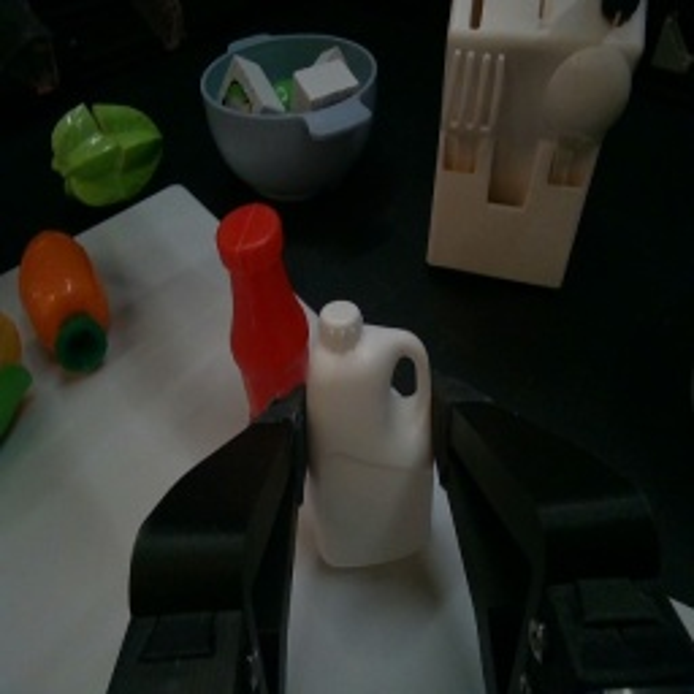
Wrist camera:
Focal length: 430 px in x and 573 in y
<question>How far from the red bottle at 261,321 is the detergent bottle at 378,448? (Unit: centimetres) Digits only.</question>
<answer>5.1</answer>
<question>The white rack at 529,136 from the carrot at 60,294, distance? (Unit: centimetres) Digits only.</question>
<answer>22.2</answer>
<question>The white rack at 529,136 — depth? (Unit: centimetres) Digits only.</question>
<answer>19.0</answer>
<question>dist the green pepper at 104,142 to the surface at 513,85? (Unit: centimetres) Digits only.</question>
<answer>26.1</answer>
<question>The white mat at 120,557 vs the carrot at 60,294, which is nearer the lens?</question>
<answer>white mat</answer>
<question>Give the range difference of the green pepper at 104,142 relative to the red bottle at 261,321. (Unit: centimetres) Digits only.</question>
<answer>14.4</answer>
